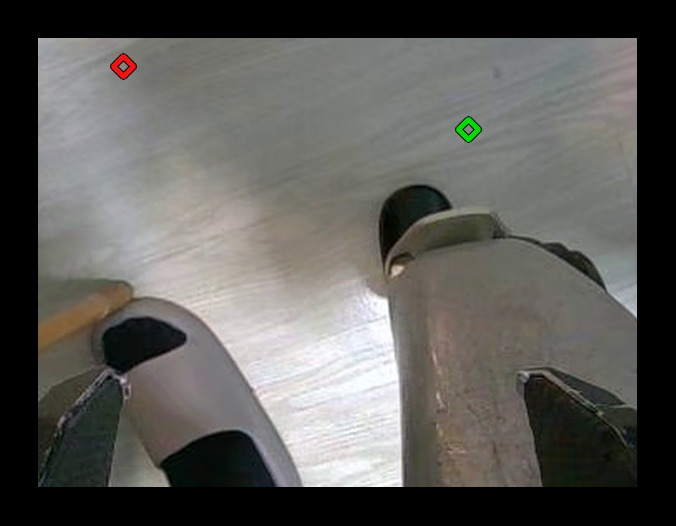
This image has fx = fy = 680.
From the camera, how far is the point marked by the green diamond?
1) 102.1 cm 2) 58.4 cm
2)
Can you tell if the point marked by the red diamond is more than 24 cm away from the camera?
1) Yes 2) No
1)
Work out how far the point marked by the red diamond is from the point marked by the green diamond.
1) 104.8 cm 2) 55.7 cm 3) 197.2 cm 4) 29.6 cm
4)
